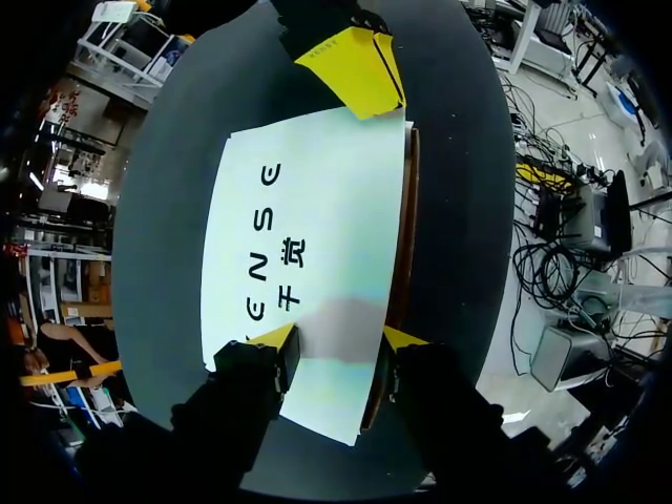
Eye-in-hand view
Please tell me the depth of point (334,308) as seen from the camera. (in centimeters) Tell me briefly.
Roughly 10.0 cm from the viewpoint.

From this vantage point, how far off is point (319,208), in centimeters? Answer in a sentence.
It's about 10.7 cm away.

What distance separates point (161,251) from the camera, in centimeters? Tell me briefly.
About 22.7 cm from the camera.

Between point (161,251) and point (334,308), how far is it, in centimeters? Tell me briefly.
Estimated: 26.7 cm.

